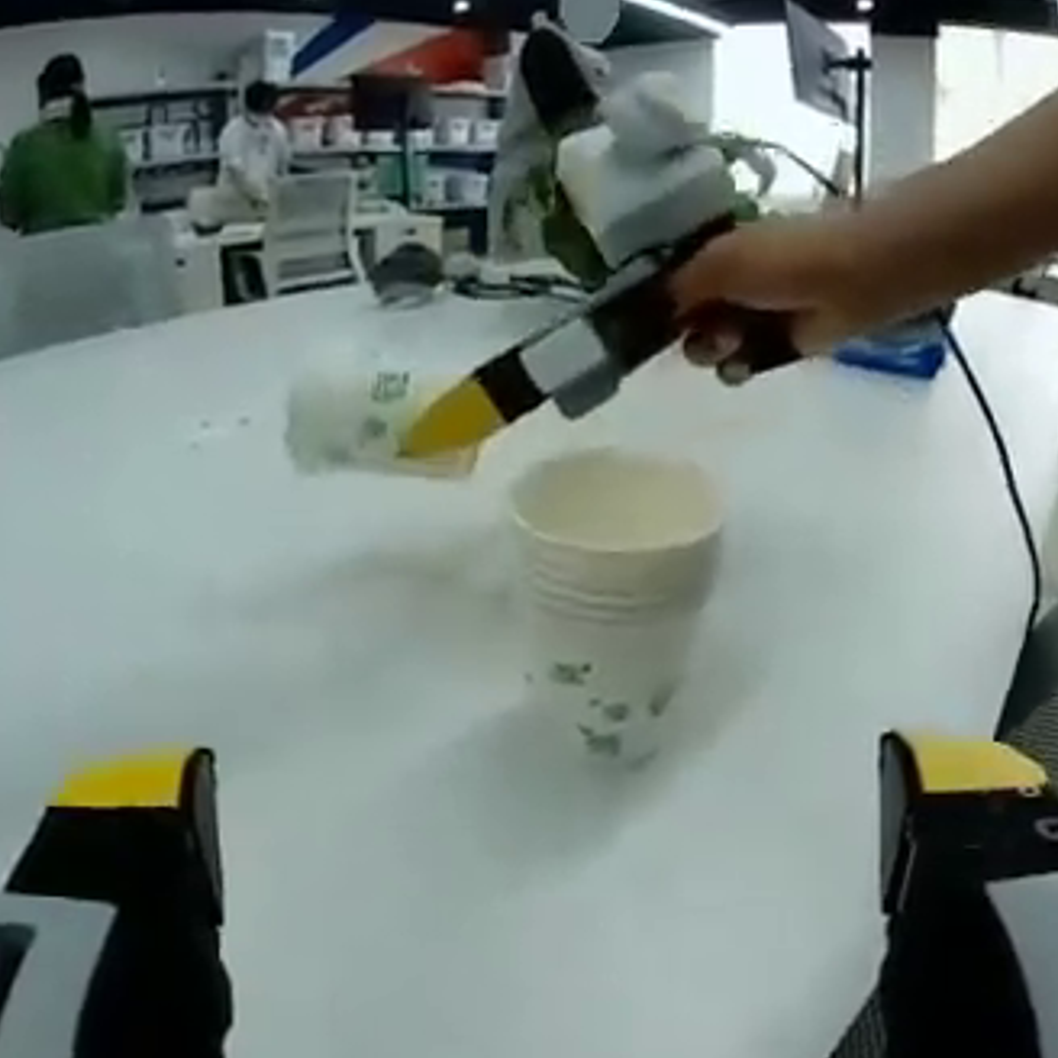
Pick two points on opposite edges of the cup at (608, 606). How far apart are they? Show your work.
Physical span ≈ 5.7 cm
Opposite edges: (524, 606), (701, 606)
Span in pixels = 701 − 524 = 177 px
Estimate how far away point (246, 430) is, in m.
0.572
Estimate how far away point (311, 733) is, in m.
0.255
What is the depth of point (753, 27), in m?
5.076
